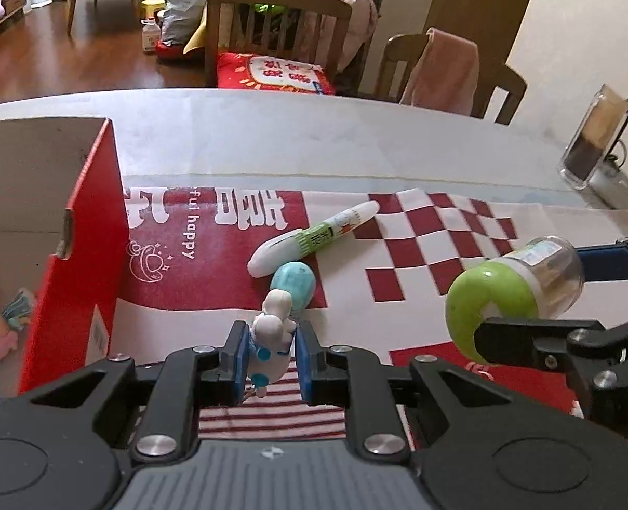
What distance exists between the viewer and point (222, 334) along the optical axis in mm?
251

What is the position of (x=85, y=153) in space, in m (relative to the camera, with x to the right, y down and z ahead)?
(-0.151, -0.067, 0.221)

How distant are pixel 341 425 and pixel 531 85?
3.726ft

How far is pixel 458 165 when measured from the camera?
1.544ft

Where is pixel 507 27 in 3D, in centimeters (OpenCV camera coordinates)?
(126.6, -139.4, 193.1)

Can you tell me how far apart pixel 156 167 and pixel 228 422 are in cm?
25.0

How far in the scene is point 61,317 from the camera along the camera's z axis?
14.0 centimetres

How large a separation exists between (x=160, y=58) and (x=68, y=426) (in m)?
2.62

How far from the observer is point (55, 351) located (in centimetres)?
13.0

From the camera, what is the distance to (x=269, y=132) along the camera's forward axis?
424 mm

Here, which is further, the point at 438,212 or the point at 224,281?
the point at 438,212

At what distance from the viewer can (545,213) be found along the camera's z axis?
1.467 feet

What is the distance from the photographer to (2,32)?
2.25 m

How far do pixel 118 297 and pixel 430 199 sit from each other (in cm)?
29.9

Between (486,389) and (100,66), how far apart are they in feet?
8.70

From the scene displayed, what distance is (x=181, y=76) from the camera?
2.00 m

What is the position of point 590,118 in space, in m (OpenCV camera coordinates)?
(0.444, -0.205, 0.472)

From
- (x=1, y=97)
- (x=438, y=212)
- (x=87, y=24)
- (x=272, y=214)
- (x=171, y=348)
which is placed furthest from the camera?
(x=87, y=24)

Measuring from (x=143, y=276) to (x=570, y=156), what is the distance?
2.084 feet

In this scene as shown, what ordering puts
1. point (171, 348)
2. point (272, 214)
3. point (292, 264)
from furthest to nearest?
1. point (272, 214)
2. point (292, 264)
3. point (171, 348)

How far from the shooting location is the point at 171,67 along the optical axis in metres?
2.08

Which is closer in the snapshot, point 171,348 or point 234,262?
point 171,348

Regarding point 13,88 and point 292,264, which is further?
point 13,88
